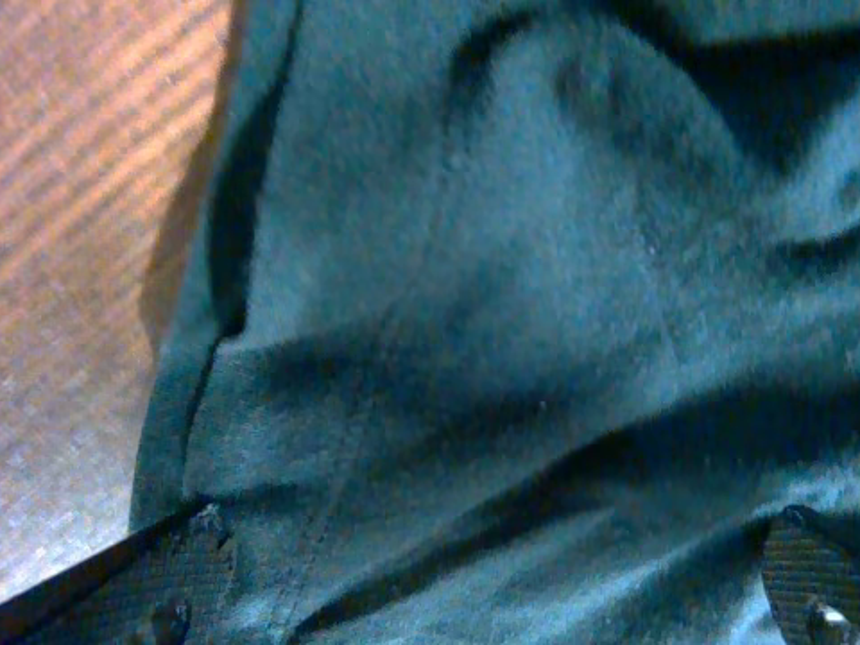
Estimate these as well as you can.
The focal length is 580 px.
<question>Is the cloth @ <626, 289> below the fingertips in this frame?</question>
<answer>No</answer>
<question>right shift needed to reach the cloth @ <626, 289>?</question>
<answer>Yes</answer>
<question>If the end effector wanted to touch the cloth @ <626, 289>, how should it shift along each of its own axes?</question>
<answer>2.1 cm to the right, then 3.8 cm up, then 1.3 cm forward</answer>
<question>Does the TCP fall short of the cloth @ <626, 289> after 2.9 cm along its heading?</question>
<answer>No</answer>
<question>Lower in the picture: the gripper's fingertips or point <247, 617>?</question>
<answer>Point <247, 617></answer>
